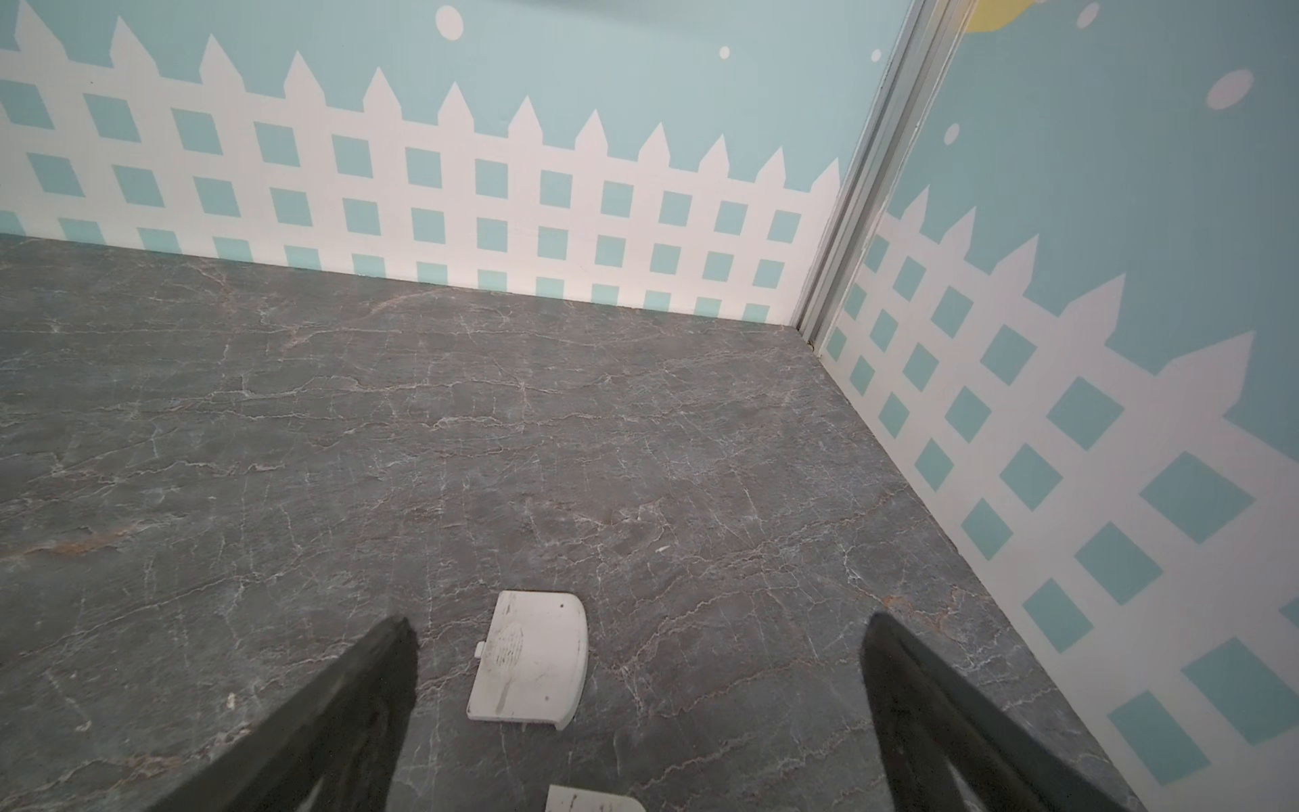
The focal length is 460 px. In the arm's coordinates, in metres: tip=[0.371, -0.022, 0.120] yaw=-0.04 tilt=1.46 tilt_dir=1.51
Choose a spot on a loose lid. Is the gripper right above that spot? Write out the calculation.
Loose lid: at (530, 660)
Where the gripper would land: below the picture
Error right in the picture ≈ -0.027 m
Error up in the picture ≈ 0.050 m
Picture right, in the arm's axes = (cos(yaw), sin(yaw)) = (cos(-0.04), sin(-0.04)) = (0.999, -0.040)
Picture up, in the arm's axes = (-sin(yaw), cos(yaw)) = (0.040, 0.999)
Move = error right × picture right + error up × picture up = -0.027 × (0.999, -0.040) + 0.050 × (0.040, 0.999) = (-0.025, 0.051) m
Goal = tip + move = (0.371, -0.022) + (-0.025, 0.051) = (0.346, 0.029) m
Length of the move = √((-0.025)² + 0.051²) = 0.057 m
Lined up (within 0.02 m)? 0.057 ≥ 0.02, so no
